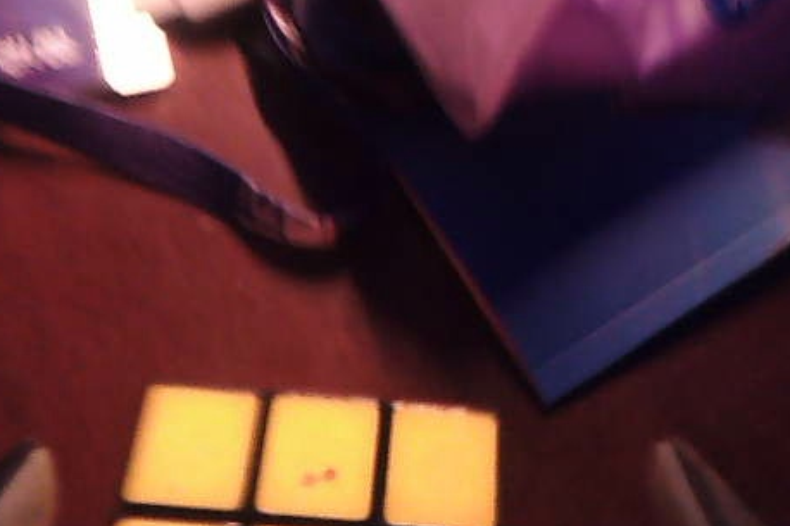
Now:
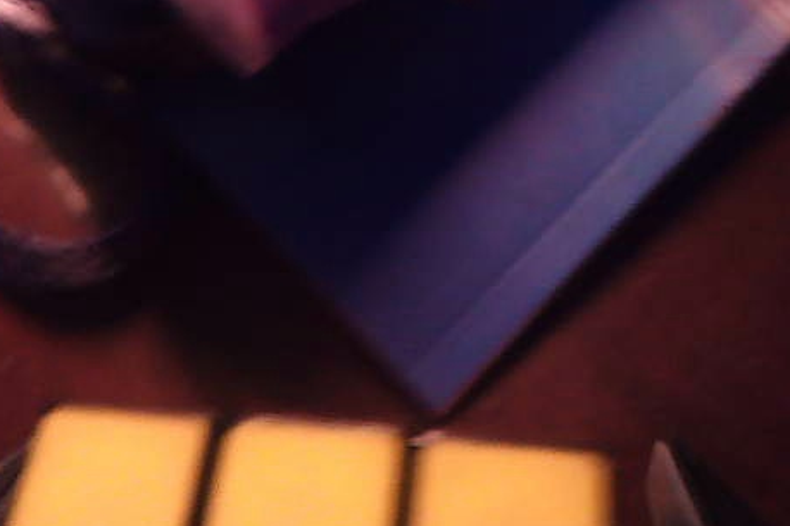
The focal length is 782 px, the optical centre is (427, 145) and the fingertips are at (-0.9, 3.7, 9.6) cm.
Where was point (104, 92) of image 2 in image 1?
[339, 108]
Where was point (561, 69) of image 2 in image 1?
[676, 186]
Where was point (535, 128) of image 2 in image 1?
[650, 224]
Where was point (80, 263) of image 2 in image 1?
[311, 231]
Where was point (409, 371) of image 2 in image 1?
[533, 373]
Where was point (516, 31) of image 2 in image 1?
[648, 150]
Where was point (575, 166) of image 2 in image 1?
[674, 258]
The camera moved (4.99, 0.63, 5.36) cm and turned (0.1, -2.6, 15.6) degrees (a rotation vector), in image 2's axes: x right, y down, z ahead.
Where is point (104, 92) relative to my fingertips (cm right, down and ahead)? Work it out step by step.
Match in image 1: (339, 108)
Lens distortion: small
Without the rotation = (339, 108) rotated by (-0.1, 2.6, -15.6) degrees = (368, 130)
Parallax in x = 368 - 104 = 264 px
Pixels from centre = 368 - 427 = -59 px
Depth = (focal length · move right - pixels from centre · move ahead) / parallax = (782 · 4.99 - (-59) · 5.36) / 264 = (3902.18 - (-316.24)) / 264 = 4218.42 / 264 = 16.0 cm
Right of the camera = (x - centre x) · depth / focal length = (104 - 427) · 16.0 / 782 = -6.6 cm
Down from the camera = (y - centre y) · depth / focal length = (92 - 145) · 16.0 / 782 = -1.1 cm
From the fingertips = (right, down, depth) - fingertips = (-6.6, -1.1, 16.0) - (-0.9, 3.7, 9.6) = (-5.7, -4.8, 6.4) cm
Between the fingers? no
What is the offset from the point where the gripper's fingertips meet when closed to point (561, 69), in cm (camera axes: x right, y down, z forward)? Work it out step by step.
Match in image 1: (676, 186)
Lens distortion: small
Without the rotation = (676, 186) rotated by (-0.1, 2.6, -15.6) degrees = (717, 114)
Parallax in x = 717 - 561 = 156 px
Pixels from centre = 717 - 427 = 290 px
Depth = (focal length · move right - pixels from centre · move ahead) / parallax = (782 · 4.99 - 290 · 5.36) / 156 = (3902.18 - 1554.4) / 156 = 2347.78 / 156 = 15.0 cm
Right of the camera = (x - centre x) · depth / focal length = (561 - 427) · 15.0 / 782 = 2.6 cm
Down from the camera = (y - centre y) · depth / focal length = (69 - 145) · 15.0 / 782 = -1.5 cm
From the fingertips = (right, down, depth) - fingertips = (2.6, -1.5, 15.0) - (-0.9, 3.7, 9.6) = (3.5, -5.2, 5.4) cm
Between the fingers? no
